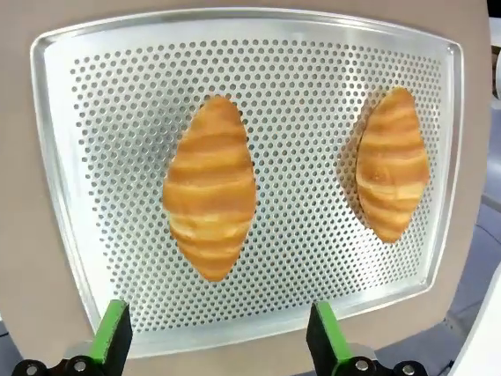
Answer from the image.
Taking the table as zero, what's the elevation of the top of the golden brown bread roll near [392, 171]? 2.0in.
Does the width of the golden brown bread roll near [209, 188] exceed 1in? Yes.
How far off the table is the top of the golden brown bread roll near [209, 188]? 2.0in.
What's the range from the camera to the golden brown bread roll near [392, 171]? 9.4in.
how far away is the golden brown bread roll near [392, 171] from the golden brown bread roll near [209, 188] 6.0in.
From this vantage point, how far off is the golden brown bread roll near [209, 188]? 8.5in.
